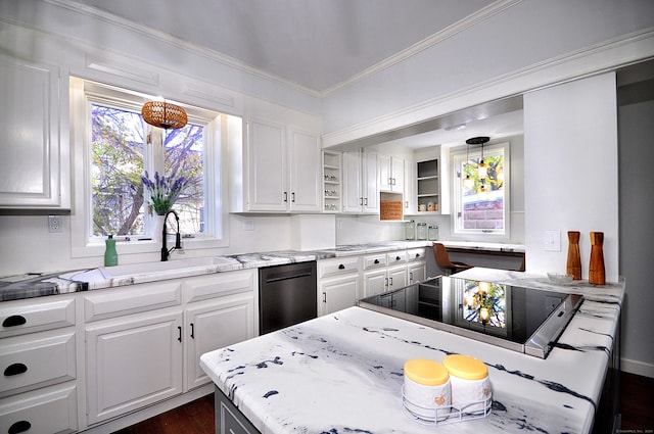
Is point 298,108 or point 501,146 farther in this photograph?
point 501,146

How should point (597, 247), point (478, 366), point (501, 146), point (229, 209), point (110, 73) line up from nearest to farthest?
point (478, 366) < point (597, 247) < point (110, 73) < point (229, 209) < point (501, 146)

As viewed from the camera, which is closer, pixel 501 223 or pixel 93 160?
pixel 93 160

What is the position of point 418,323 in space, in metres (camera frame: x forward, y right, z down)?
(1.05, 0.33, 0.38)

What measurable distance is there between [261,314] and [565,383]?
2048 millimetres

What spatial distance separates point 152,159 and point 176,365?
1.61 m

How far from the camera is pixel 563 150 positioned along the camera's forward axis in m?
1.76

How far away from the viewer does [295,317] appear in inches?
102

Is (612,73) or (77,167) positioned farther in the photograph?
(77,167)

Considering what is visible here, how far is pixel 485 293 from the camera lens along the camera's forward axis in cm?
137

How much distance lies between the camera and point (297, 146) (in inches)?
121

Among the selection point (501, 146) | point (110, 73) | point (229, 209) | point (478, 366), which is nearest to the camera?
point (478, 366)

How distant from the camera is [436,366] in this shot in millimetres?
586

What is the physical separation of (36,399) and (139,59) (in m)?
2.17

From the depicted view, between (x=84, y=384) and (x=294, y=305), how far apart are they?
143 centimetres

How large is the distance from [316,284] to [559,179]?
1.99 meters

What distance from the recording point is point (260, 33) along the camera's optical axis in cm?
223

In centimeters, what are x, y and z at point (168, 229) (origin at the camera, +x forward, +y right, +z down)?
(254, -137, 11)

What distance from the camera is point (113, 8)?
196cm

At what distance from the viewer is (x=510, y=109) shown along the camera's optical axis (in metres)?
2.14

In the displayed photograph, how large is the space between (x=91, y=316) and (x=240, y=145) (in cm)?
167

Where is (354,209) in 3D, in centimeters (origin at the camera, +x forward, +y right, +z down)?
(371, 34, -9)

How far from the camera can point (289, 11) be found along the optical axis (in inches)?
78.7
